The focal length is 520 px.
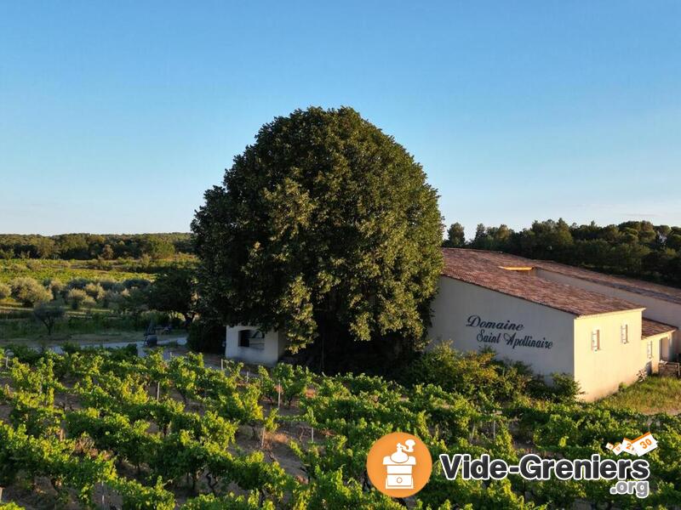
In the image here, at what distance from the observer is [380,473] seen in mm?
8148

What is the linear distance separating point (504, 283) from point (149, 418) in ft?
49.9

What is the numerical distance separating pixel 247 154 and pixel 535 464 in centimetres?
1562

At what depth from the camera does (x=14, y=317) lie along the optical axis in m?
35.0

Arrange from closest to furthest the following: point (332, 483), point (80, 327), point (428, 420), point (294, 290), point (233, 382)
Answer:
point (332, 483)
point (428, 420)
point (233, 382)
point (294, 290)
point (80, 327)

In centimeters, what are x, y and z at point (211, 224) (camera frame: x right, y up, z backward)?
(-483, 113, -1962)

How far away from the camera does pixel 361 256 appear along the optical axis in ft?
60.3

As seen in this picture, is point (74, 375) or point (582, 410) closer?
point (582, 410)

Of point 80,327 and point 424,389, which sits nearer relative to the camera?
point 424,389

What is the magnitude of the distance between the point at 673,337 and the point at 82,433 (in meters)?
27.8

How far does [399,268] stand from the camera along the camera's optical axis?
19.5m

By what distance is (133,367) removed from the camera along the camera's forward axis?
639 inches

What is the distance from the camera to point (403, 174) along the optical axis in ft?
68.2

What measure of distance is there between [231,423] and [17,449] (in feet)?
13.4

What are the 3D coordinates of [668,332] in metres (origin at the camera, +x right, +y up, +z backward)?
(16.15, -3.83, -25.77)

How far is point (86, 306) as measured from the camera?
136ft

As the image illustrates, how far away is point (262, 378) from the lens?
15.9 metres

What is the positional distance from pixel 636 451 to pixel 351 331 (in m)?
10.1

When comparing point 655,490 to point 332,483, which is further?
point 655,490

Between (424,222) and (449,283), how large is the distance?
2725 millimetres

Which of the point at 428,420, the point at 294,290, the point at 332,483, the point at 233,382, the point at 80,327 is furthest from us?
the point at 80,327

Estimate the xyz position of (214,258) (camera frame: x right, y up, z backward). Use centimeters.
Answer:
(-462, -14, -1928)

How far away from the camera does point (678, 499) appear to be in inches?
302
